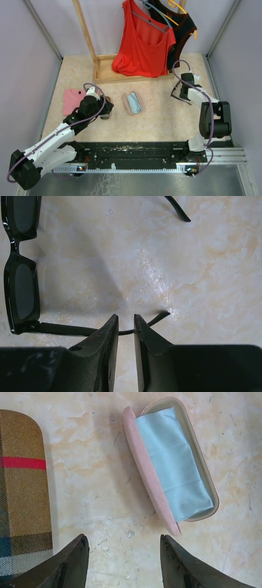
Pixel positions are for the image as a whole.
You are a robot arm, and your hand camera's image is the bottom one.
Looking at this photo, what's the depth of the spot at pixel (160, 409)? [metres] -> 0.311 m
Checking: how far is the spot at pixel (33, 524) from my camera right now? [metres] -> 0.214 m
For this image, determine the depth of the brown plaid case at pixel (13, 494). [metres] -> 0.208 m
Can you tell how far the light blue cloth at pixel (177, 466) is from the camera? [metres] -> 0.319 m
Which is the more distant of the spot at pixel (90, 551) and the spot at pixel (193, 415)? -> the spot at pixel (193, 415)
